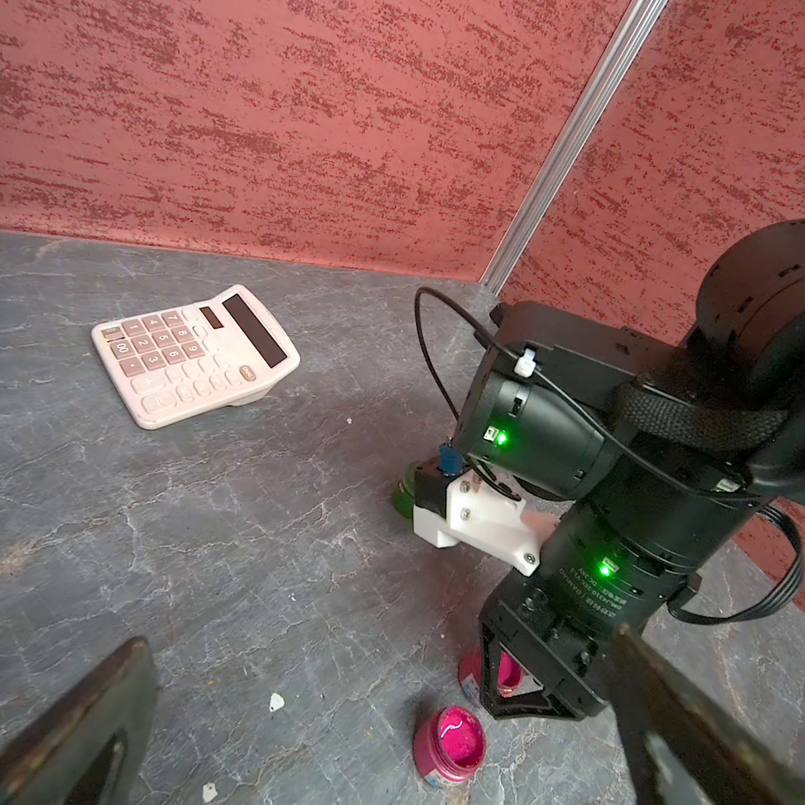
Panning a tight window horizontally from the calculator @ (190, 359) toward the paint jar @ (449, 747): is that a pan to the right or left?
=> Right
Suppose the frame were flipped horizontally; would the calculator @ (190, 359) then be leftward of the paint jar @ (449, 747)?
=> No
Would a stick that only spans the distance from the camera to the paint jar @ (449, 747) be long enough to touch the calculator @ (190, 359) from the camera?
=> No
